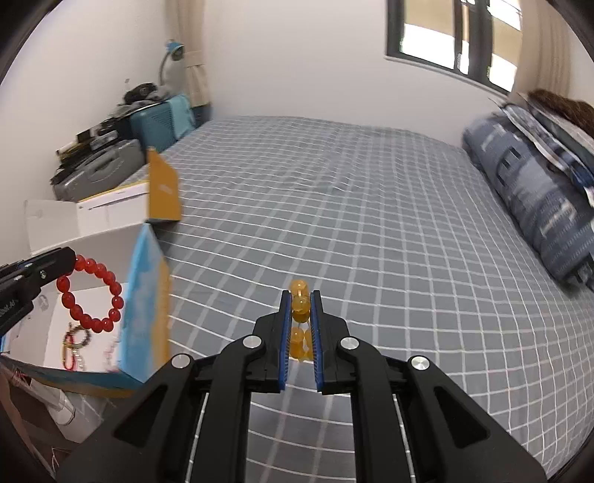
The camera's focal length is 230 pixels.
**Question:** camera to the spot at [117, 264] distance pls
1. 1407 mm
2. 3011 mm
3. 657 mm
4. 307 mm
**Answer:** 4

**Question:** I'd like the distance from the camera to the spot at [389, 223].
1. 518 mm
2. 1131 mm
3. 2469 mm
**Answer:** 1

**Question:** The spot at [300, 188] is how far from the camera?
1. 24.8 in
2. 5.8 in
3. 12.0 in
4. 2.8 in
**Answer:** 1

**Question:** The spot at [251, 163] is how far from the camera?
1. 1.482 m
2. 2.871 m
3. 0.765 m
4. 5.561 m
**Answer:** 3

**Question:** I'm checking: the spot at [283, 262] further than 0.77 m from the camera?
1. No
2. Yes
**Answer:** 1

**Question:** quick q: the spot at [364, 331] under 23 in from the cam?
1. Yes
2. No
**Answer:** 1

